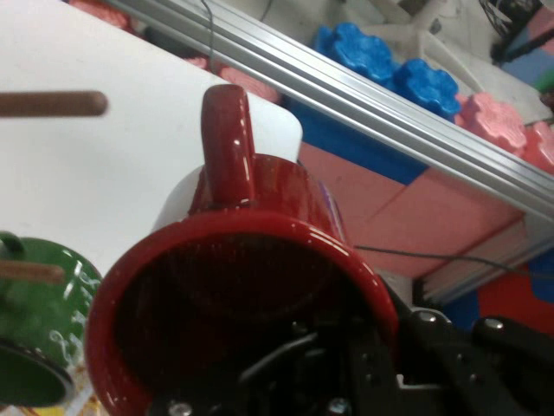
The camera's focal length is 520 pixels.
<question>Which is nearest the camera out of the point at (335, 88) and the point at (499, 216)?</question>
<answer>point at (335, 88)</answer>
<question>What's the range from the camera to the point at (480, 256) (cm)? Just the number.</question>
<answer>120.8</answer>
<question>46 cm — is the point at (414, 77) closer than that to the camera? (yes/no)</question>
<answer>No</answer>
